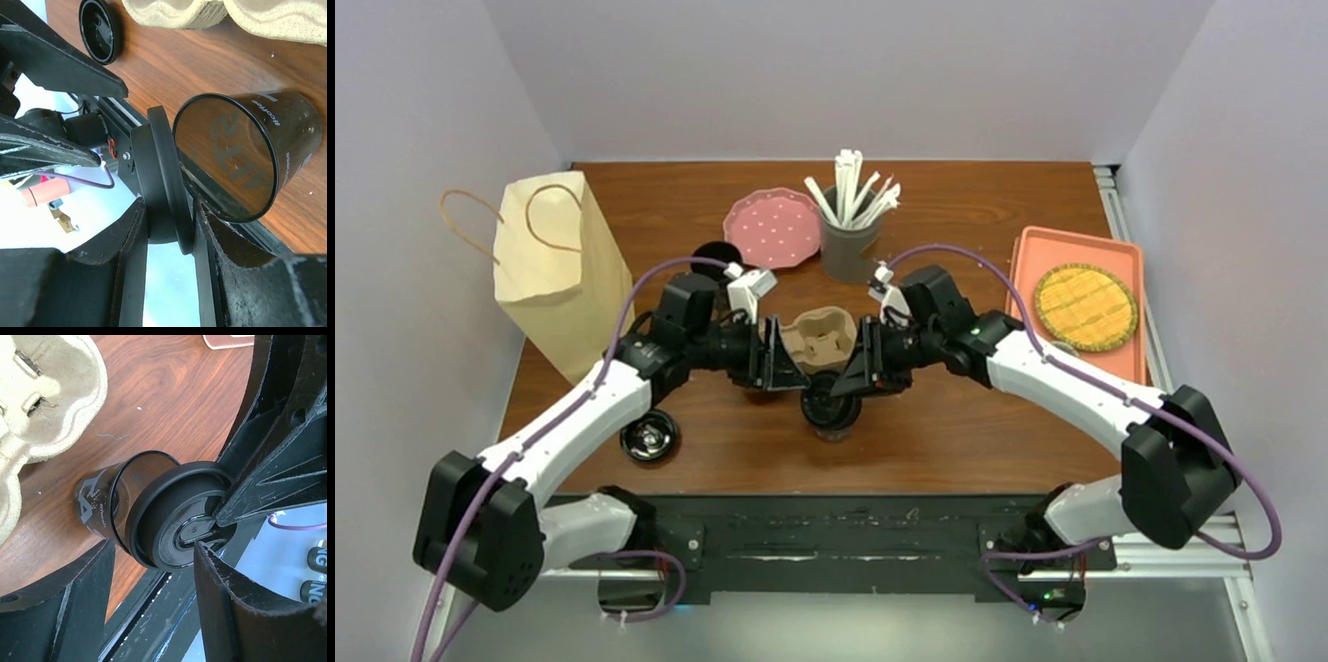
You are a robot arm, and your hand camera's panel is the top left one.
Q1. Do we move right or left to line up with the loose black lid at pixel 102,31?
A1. left

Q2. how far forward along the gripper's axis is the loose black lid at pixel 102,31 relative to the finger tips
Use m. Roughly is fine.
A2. 0.32

